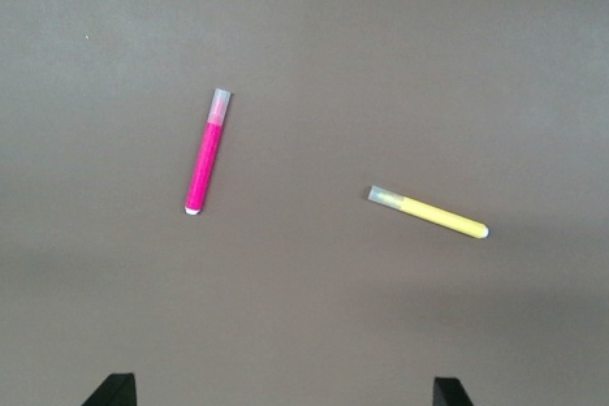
Would moving right or moving left take the gripper toward the yellow pen at (379, 195)?
right
Based on the image, should the gripper go right or left to line up with the pink pen at (211, 134)?
left
Which vertical direction, in this photo, should the gripper move to close the distance between itself and the pink pen at (211, 134)?
up
Down or up — which way should the gripper shift in the frame to retreat from the yellow pen at (379, 195)?
down
